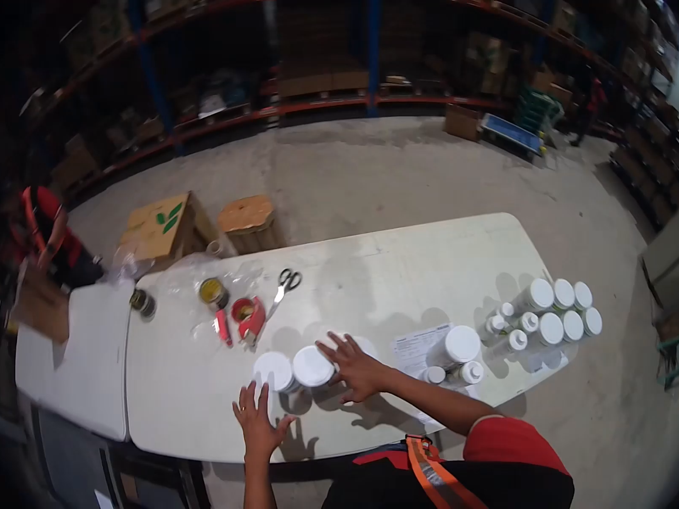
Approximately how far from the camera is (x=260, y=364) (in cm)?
57.1

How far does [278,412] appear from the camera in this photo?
650mm

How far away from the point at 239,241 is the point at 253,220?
155 millimetres

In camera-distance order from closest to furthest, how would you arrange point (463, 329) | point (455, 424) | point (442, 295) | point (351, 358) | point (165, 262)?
1. point (455, 424)
2. point (351, 358)
3. point (463, 329)
4. point (442, 295)
5. point (165, 262)

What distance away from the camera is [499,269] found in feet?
2.827

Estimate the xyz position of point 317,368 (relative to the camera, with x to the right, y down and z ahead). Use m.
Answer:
(-0.054, 0.261, 0.561)

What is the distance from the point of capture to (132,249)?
97.6 centimetres

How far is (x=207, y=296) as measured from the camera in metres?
0.812

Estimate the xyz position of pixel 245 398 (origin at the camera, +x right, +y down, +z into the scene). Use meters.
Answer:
(-0.205, 0.307, 0.474)

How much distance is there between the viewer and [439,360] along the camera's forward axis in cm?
65.8

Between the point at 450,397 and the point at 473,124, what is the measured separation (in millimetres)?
3005

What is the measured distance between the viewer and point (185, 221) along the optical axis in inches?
47.08

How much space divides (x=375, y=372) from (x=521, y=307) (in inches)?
21.24

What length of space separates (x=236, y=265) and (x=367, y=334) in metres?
0.507

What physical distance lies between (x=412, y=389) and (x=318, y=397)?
352mm

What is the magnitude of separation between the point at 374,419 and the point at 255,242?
1101 millimetres

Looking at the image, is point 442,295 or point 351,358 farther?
point 442,295

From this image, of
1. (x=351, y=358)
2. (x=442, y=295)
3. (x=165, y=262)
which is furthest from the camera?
(x=165, y=262)

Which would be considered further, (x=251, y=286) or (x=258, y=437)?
(x=251, y=286)

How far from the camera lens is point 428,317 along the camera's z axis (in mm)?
798

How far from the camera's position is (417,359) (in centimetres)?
73.9

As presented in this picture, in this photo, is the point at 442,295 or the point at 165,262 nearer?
the point at 442,295

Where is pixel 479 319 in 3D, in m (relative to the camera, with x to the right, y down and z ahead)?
(0.473, 0.224, 0.780)
